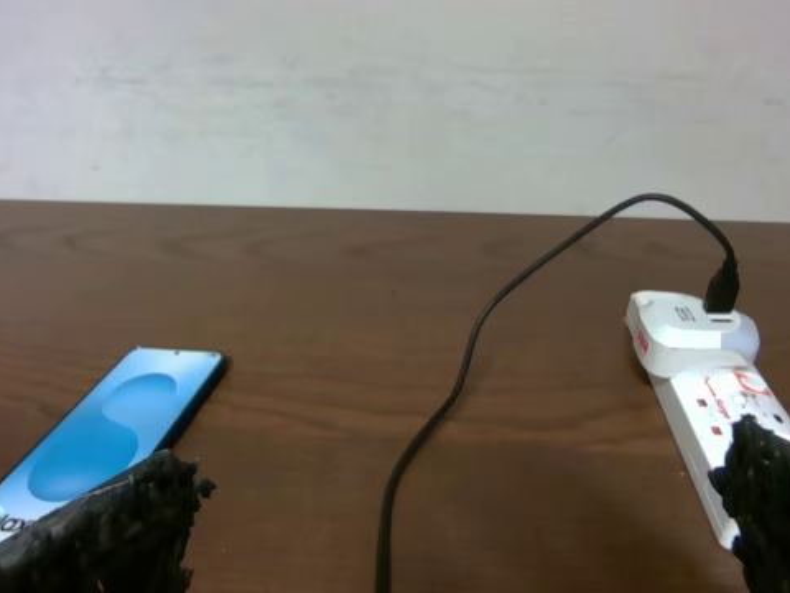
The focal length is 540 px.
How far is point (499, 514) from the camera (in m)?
0.278
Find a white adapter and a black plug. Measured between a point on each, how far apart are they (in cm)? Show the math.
White adapter: pixel (695, 346), depth ≈ 31.6 cm
Black plug: pixel (724, 287), depth ≈ 32.8 cm
Offset across the image ≈ 4.3 cm
Depth offset = 32.8 - 31.6 = 1.2 cm
Distance = sqrt(offset across the image^2 + depth offset^2) = sqrt(4.3^2 + 1.2^2) = 4.5 cm
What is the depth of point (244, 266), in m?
0.505
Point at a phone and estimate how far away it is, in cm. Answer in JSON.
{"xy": [127, 420], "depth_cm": 32.1}
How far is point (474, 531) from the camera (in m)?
0.269
